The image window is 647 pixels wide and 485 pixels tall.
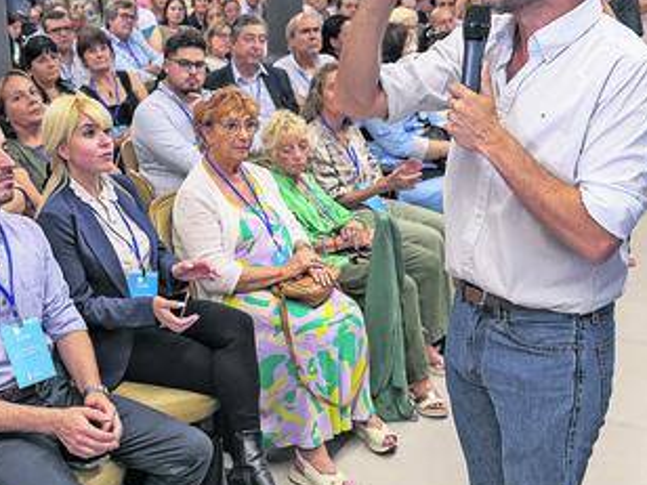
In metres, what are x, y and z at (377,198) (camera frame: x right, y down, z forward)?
(0.22, -0.19, 3.78)

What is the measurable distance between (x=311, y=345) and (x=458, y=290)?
1.20m

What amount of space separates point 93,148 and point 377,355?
1.31 metres

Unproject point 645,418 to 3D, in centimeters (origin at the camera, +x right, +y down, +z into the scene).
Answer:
(116, 64, 337)

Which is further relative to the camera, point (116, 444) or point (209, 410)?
point (209, 410)

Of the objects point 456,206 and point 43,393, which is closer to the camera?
point 456,206

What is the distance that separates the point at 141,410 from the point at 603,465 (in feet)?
5.25

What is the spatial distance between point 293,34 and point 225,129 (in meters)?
1.91

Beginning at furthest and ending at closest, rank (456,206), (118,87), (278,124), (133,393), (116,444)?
(118,87) > (278,124) > (133,393) > (116,444) > (456,206)

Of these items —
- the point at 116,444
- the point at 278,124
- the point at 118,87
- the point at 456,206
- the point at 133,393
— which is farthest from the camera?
the point at 118,87

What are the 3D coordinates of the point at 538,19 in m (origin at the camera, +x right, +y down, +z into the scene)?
(0.37, -0.39, 1.60)

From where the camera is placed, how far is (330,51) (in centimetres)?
513

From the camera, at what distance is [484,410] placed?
1.78 m

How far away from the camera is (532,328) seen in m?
1.62

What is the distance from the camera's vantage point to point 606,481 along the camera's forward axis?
9.68 ft

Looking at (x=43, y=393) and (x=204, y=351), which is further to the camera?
(x=204, y=351)

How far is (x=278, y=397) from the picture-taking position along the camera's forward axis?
293cm

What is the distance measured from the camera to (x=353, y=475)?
9.79 feet

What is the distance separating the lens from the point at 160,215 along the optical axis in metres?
3.00

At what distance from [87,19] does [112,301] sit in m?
5.40

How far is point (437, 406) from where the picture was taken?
339 centimetres

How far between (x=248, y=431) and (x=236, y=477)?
0.15m

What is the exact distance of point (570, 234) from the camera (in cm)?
147
